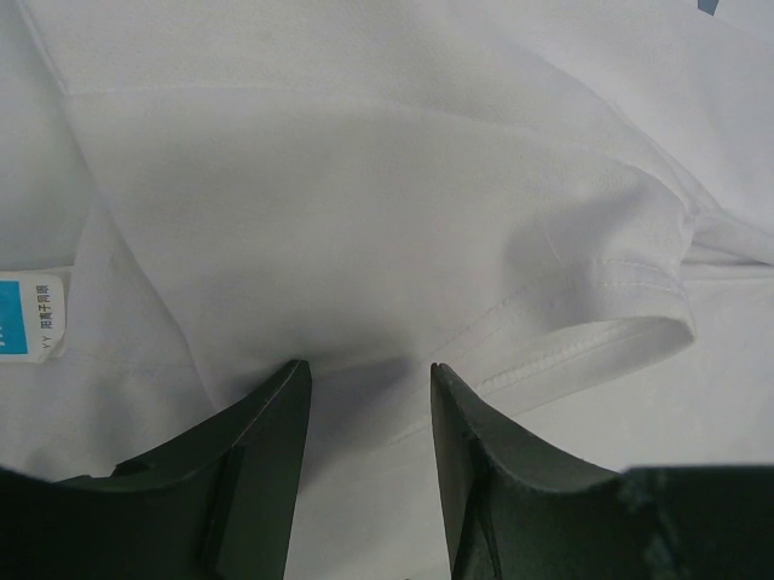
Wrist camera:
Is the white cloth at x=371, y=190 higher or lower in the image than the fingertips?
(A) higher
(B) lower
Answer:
(A)
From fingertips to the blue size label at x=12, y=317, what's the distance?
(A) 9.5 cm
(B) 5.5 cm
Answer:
(A)
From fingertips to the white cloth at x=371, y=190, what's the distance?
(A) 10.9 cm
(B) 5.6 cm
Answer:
(B)
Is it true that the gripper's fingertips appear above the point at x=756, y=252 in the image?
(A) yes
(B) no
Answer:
(B)
